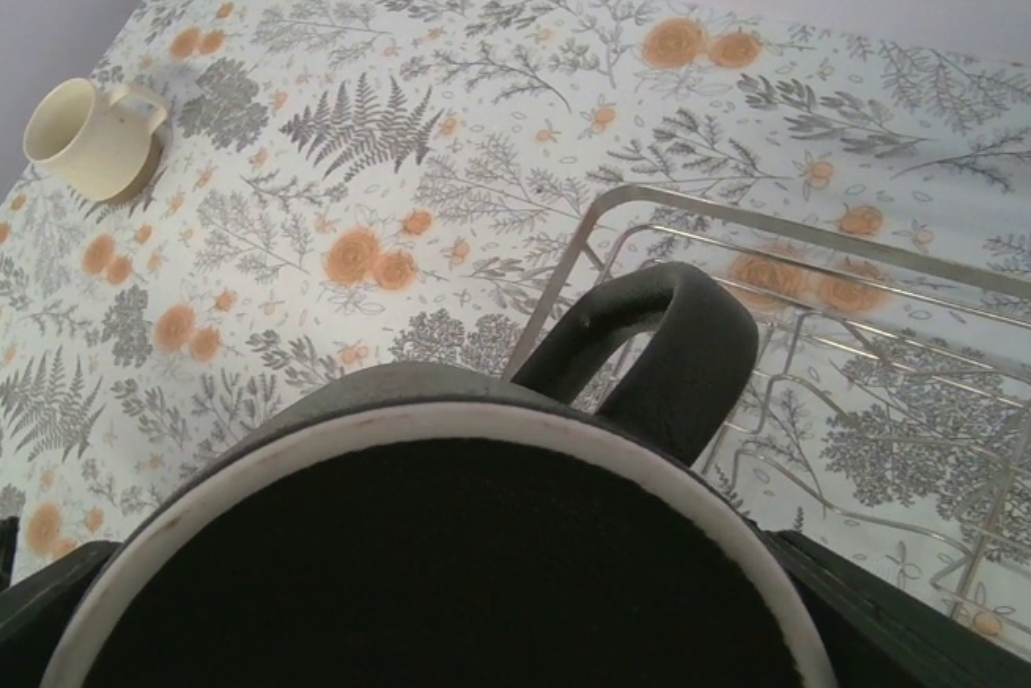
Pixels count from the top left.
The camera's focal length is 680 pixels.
in the photo, does the dish rack at column 902, row 447 have to go down or up to get to the glossy white flower-printed mug at column 92, row 142? up
Does the glossy white flower-printed mug at column 92, row 142 come in wider than 8 cm? yes
Relative to the dish rack at column 902, row 447, which way is the glossy white flower-printed mug at column 92, row 142 in the photo: right or left? left
i need to know: does the glossy white flower-printed mug at column 92, row 142 go farther from the camera or closer to the camera when it's moved to the dish rack at column 902, row 447? closer
